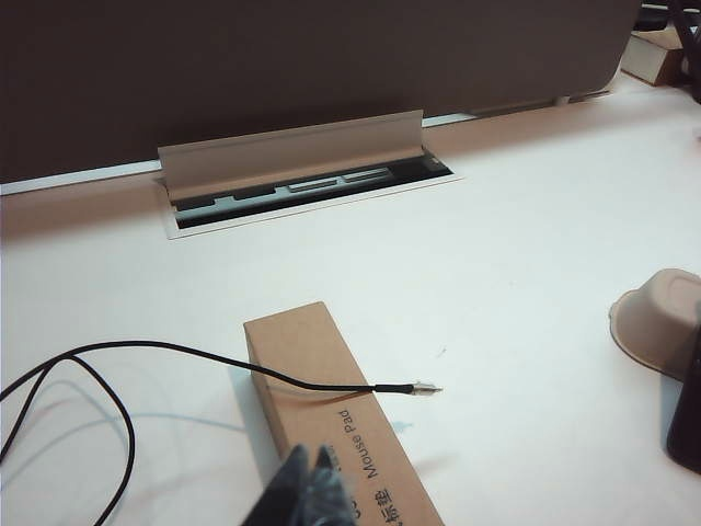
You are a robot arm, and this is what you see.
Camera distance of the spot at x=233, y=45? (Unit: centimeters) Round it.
roughly 59 cm
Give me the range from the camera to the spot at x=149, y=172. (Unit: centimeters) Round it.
roughly 66 cm
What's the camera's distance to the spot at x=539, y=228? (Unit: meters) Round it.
roughly 0.61 m
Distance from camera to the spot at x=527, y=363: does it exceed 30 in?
no
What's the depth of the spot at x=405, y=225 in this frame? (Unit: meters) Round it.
roughly 0.60 m
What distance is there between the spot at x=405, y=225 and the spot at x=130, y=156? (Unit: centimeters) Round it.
roughly 35 cm
